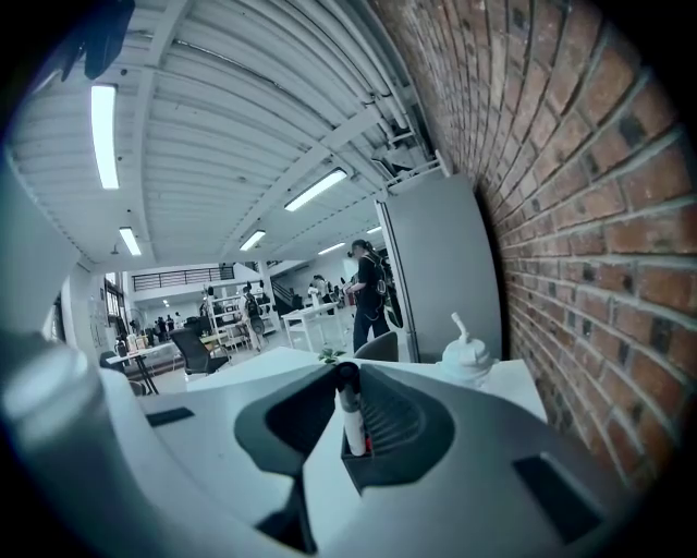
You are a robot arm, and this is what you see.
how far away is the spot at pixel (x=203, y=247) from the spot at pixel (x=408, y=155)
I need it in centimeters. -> The actual distance between the spot at pixel (x=408, y=155) and the spot at pixel (x=203, y=247) is close to 526.8 cm.
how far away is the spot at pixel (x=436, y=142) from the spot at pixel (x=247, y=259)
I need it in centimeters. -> The actual distance between the spot at pixel (x=247, y=259) and the spot at pixel (x=436, y=142) is close to 529.8 cm.
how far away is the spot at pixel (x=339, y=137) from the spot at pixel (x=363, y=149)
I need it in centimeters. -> The actual distance between the spot at pixel (x=363, y=149) and the spot at pixel (x=339, y=137) is close to 62.9 cm.
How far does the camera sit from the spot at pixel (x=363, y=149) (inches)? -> Seen from the camera, the spot at pixel (x=363, y=149) lies at a depth of 85.1 in.
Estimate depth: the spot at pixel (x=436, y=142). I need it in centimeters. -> From where the picture was taken, the spot at pixel (x=436, y=142) is about 141.1 cm away.
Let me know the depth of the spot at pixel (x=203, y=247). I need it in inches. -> Looking through the camera, the spot at pixel (x=203, y=247) is about 143.5 in away.
